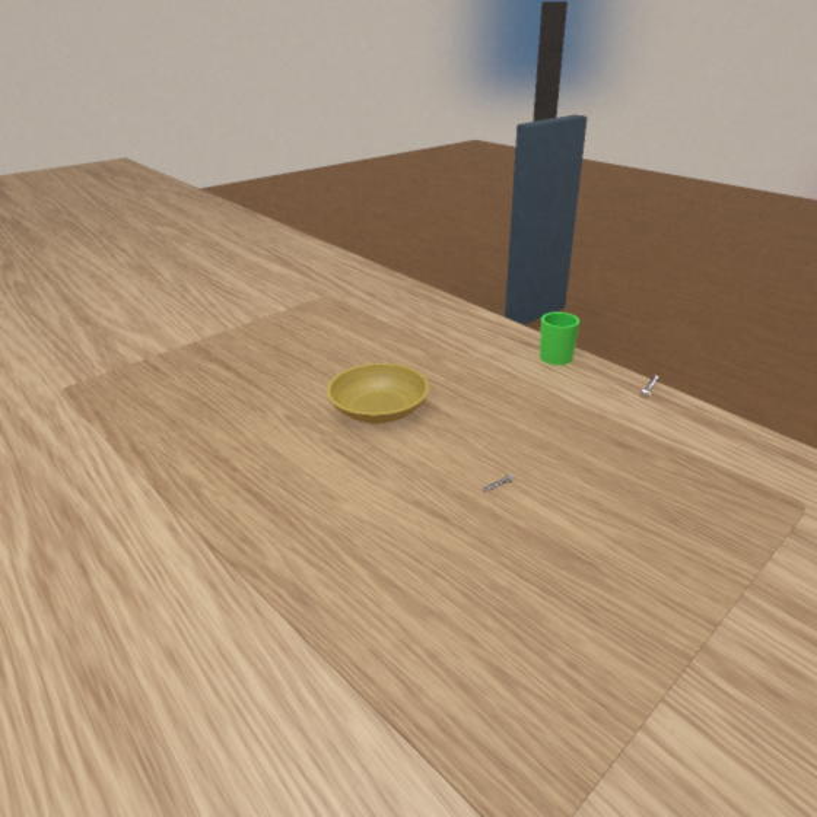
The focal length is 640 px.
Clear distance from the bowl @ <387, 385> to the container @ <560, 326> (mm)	130 mm
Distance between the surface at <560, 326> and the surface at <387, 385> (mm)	182 mm
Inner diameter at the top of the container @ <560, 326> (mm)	29 mm
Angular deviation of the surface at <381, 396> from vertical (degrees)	88°
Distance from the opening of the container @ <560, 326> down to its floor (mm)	37 mm
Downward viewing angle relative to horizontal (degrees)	32°
